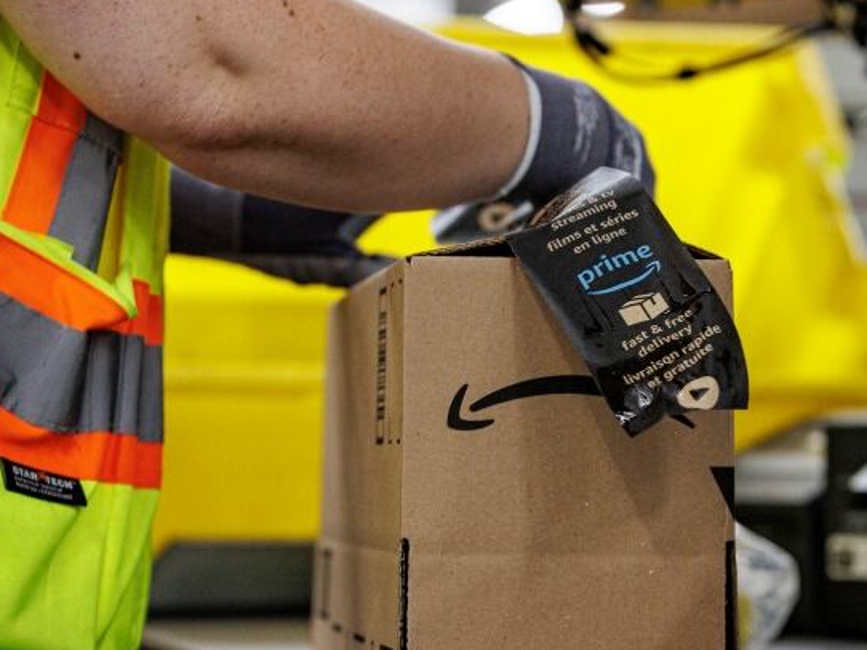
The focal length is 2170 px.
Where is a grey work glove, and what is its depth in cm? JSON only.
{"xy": [269, 234], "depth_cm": 136.8}
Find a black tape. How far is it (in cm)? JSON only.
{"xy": [635, 301], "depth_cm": 105.3}
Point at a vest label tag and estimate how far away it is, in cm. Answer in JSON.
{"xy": [42, 484], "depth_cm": 109.9}
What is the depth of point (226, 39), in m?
1.056
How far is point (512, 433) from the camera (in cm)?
108.0
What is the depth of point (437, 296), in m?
1.082
